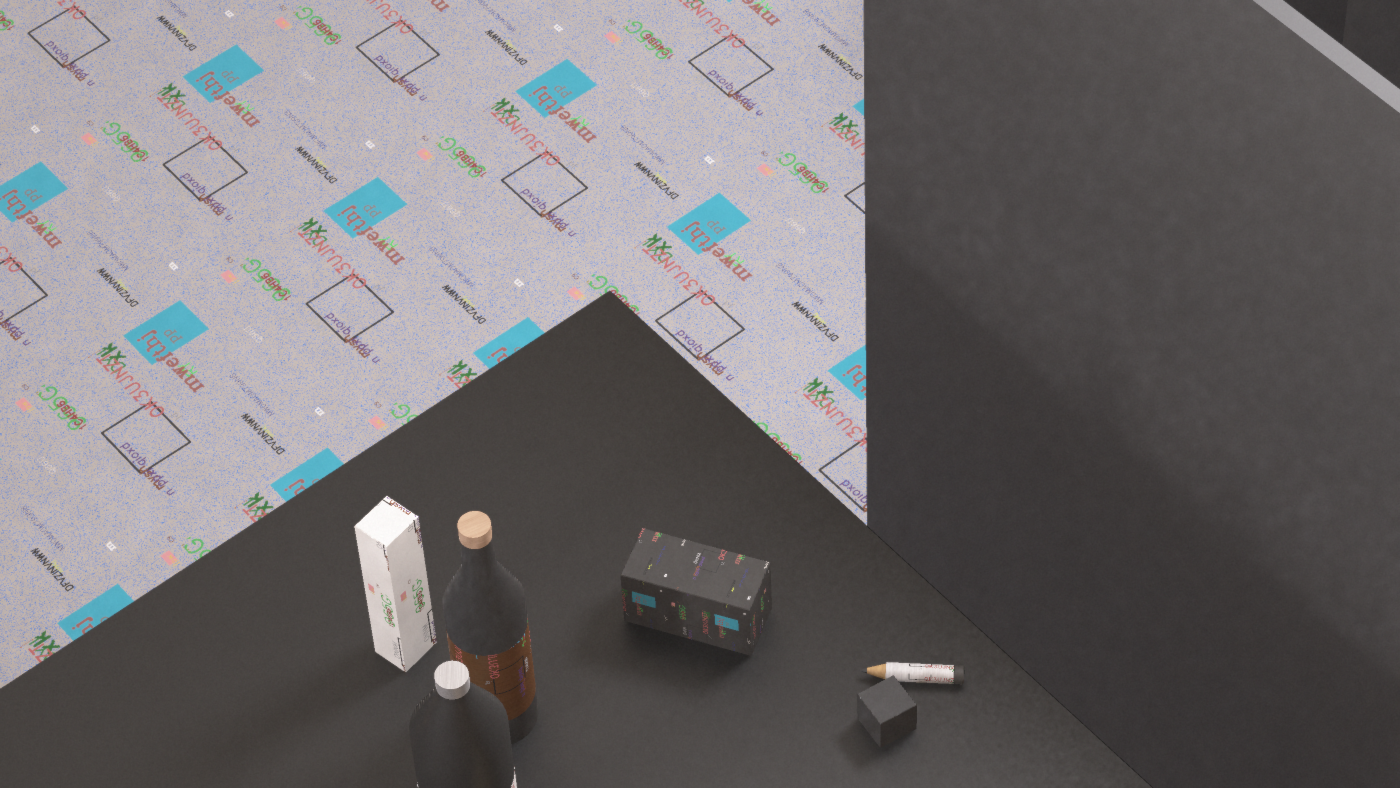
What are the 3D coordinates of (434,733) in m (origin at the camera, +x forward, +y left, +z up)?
(3.663, 0.232, -0.297)

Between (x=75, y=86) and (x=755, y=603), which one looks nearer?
(x=755, y=603)

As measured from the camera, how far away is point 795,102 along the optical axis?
5.55m

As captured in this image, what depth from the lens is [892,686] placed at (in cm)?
393.9

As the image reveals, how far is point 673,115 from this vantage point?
18.203ft

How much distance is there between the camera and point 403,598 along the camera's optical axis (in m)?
3.94

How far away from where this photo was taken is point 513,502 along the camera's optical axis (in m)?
4.14

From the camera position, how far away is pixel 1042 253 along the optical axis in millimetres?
4298

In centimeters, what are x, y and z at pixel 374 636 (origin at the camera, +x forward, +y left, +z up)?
(401.1, 31.2, -23.3)

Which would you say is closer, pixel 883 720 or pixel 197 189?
pixel 883 720

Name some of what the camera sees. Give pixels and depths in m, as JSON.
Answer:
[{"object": "marker", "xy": [919, 672], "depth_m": 3.977}, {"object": "cube", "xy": [886, 711], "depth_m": 3.921}]

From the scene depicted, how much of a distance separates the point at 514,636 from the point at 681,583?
21.1 cm

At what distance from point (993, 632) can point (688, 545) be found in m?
0.97

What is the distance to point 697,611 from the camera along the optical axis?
3.99 m

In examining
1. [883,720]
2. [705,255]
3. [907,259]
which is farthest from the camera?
[705,255]

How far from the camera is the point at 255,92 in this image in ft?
18.38

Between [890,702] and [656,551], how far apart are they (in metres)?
0.27

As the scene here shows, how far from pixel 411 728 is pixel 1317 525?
0.99 metres
